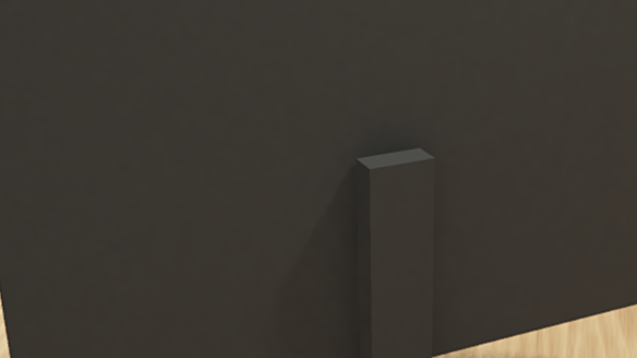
Along the camera's viewing axis, how much farther is point (561, 332) than point (208, 255) (mm)?
Answer:
310 mm.
what is distance between point (367, 325) and point (208, 255)
Report lengths in mm.
Answer:
146 mm.
Tell me the distance between the camera and point (552, 144). Report lengths in mm.
Answer:
853 mm.
Report the point-to-point distance between point (552, 144) and point (561, 332). Report lengths in mm.
Answer:
301 mm.
